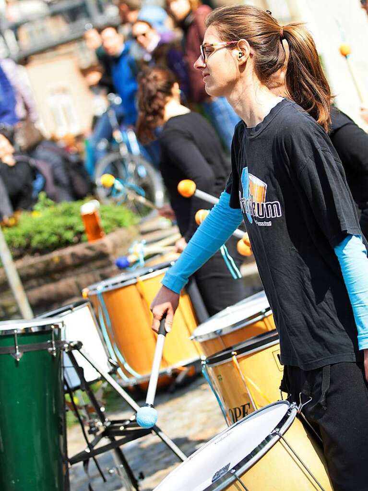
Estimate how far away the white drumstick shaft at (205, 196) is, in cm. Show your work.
Opposite edges: (195, 192), (217, 202)
True size ~ 10.9 cm
Size in the image = sqrt((217 - 195)**2 + (202 - 192)**2) = 24 px
Focal length ~ 1530 px
Depth = focal length * true size / size in the image = 1530 * 10.9 / 24 = 694.9 cm
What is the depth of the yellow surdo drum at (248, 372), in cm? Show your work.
Opposite edges: (204, 376), (279, 342)
True size ~ 27.7 cm
Size in the image = sqrt((279 - 204)**2 + (376 - 342)**2) = 82 px
Depth = focal length * true size / size in the image = 1530 * 27.7 / 82 = 516.8 cm
